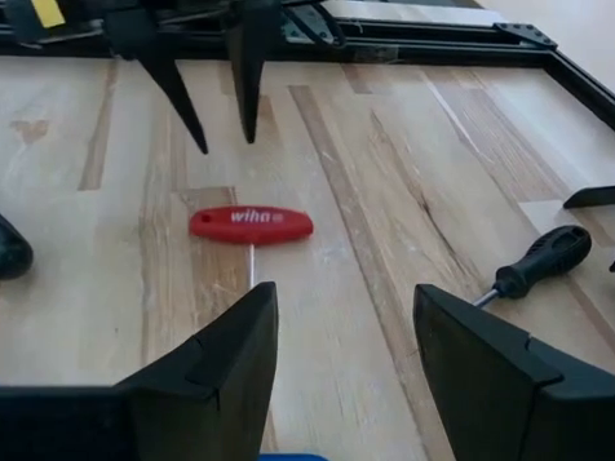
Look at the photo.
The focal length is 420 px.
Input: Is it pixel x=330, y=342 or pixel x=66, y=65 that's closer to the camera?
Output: pixel x=330, y=342
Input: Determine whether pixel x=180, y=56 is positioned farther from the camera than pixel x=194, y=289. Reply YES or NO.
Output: YES
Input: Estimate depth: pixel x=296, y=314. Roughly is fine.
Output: 236 millimetres
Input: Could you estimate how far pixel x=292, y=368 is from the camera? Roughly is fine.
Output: 214 millimetres
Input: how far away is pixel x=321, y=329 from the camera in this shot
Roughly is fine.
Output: 231 millimetres
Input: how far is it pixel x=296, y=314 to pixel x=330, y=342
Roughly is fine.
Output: 25 millimetres
